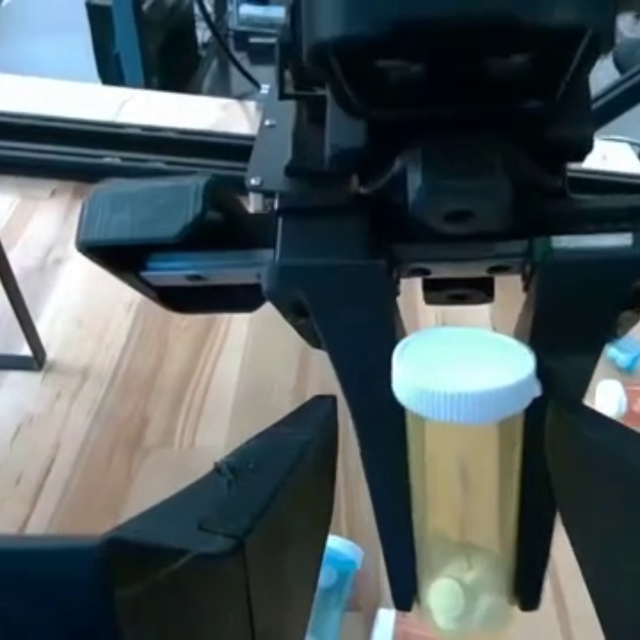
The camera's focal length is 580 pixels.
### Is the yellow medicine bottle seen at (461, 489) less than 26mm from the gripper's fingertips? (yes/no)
Yes

